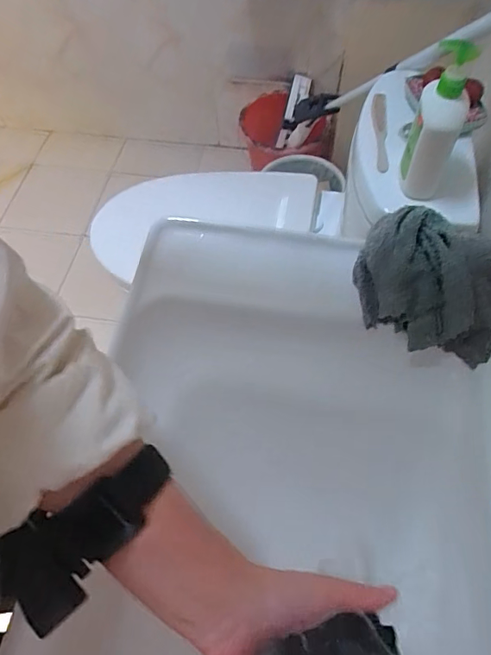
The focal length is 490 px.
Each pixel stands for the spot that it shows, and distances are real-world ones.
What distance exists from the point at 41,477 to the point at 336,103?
1.059m

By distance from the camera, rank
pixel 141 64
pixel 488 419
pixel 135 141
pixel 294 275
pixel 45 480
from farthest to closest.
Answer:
pixel 135 141 > pixel 141 64 > pixel 294 275 > pixel 488 419 > pixel 45 480

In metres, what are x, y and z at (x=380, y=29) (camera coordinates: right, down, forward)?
(0.308, -0.675, 1.094)

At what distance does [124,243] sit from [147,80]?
2.570 ft

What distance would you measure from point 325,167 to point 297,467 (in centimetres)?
100.2

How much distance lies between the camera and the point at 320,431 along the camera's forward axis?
1.574ft

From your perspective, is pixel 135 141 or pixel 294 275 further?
pixel 135 141

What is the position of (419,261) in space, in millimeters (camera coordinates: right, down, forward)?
(158, -59, 434)

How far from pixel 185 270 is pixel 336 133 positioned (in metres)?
1.051

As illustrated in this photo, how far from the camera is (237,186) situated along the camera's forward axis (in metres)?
1.072

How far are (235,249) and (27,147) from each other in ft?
5.618

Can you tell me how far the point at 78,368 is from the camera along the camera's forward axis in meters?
0.260

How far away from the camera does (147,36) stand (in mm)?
1414

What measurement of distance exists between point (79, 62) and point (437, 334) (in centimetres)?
162.0

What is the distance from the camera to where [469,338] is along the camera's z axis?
43.0 cm

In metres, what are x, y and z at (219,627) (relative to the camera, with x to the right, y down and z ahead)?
(-0.014, 0.166, 0.269)

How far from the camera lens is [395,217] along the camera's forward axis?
44.2 cm

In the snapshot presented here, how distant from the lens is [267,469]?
1.596 ft

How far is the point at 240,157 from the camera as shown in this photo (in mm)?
1815

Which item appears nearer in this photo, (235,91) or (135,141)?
(235,91)

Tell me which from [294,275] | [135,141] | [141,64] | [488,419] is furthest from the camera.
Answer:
[135,141]

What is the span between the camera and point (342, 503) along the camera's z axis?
461 millimetres

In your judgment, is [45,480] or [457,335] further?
[457,335]
